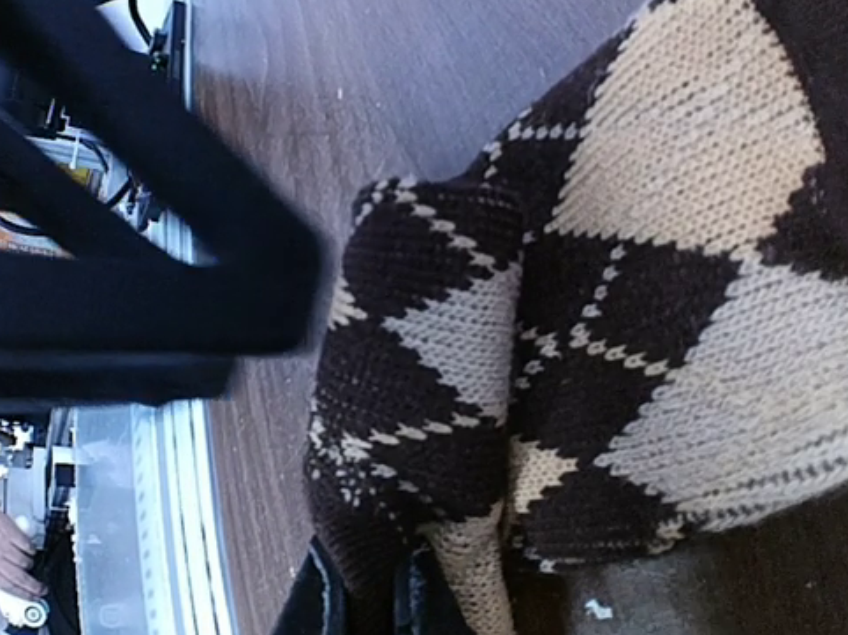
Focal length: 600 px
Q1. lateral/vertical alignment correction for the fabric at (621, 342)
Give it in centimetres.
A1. About 3.1 cm to the right and 4.7 cm up.

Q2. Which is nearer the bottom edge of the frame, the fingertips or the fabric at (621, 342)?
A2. The fingertips are closer to the bottom edge than the fabric at (621, 342).

